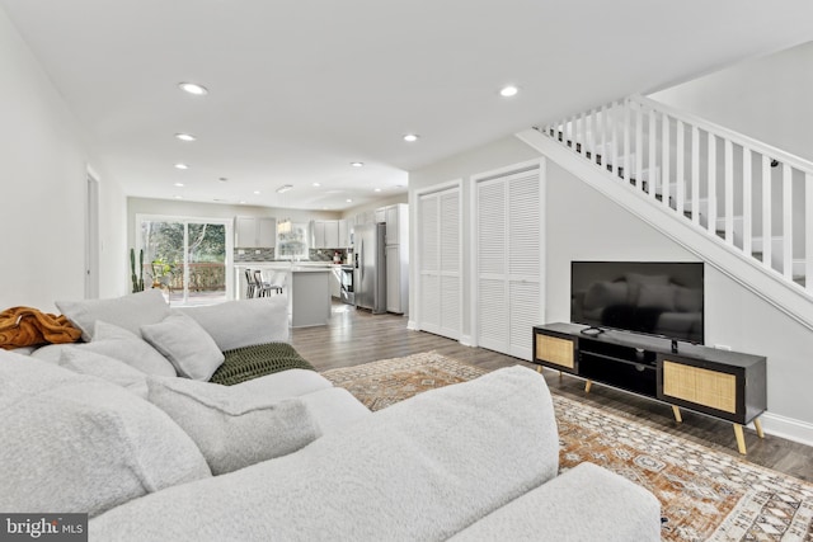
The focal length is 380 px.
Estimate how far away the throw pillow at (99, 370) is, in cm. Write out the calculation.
Opposite edges: (60, 352), (147, 385)
Actual span ≈ 30.4 cm
Span in the image = sqrt((147 - 60)^2 + (385 - 352)^2) = 93 px
Depth = focal length * actual span / span in the image = 380 * 30.4 / 93 = 124.2 cm
